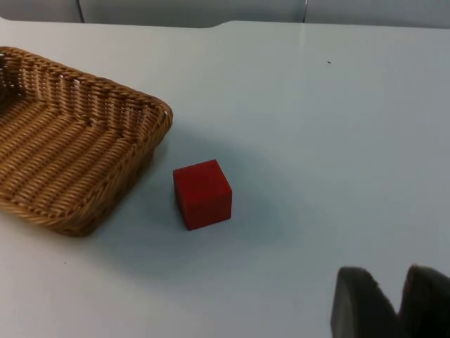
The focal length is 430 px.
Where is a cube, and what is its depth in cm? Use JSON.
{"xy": [202, 193], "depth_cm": 43.2}
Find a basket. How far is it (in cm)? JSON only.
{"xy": [92, 83], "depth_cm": 52.2}
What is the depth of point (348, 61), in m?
0.68
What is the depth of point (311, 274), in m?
0.43
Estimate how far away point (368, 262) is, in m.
0.44
